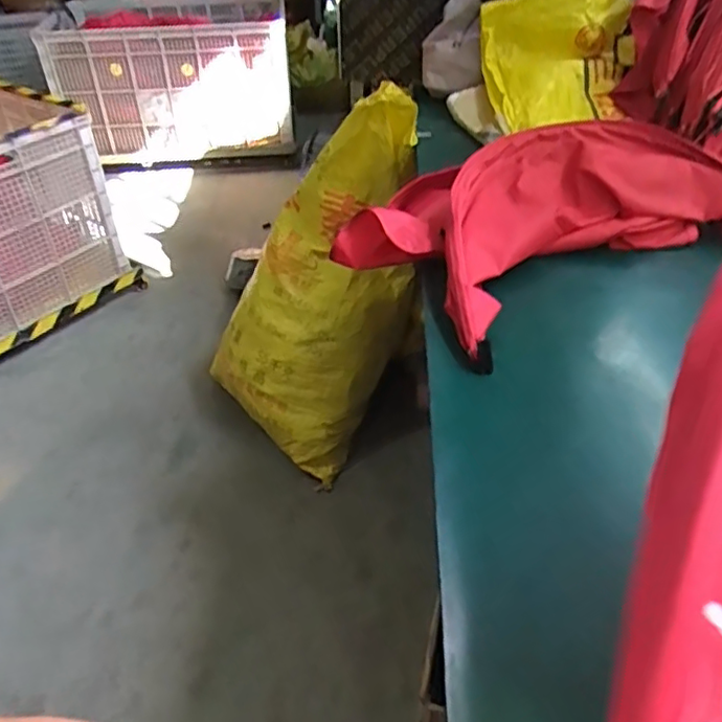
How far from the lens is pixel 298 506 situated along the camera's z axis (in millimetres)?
1508

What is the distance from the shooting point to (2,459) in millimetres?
1640

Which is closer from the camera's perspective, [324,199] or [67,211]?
[324,199]

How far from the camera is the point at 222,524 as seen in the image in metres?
1.494

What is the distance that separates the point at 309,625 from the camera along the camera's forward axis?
134.3cm

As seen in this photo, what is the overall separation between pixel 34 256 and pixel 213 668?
1.253 m

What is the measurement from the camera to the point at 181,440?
1.680 meters

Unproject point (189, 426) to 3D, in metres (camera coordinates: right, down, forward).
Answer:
(-0.456, 0.174, 1.713)

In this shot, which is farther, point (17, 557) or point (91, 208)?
point (91, 208)

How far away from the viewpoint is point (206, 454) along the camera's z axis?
163.6 cm

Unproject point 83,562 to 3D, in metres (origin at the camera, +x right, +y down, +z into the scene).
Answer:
(-0.633, 0.459, 1.465)

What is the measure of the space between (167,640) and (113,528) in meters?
0.293

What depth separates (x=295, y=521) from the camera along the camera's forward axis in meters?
1.478

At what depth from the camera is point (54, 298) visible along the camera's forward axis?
1947 mm

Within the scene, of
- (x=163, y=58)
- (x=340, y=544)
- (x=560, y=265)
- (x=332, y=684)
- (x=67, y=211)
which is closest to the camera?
(x=560, y=265)

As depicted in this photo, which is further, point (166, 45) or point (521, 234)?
point (166, 45)

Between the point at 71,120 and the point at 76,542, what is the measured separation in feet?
3.624

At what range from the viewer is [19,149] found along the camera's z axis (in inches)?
67.52

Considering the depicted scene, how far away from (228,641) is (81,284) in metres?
1.217

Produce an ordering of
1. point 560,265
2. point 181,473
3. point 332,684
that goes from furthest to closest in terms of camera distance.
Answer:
point 181,473 → point 332,684 → point 560,265

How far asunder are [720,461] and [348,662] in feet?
3.952

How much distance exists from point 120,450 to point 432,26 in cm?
126.6

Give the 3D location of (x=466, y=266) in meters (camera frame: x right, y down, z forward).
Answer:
(0.129, -0.116, 0.789)
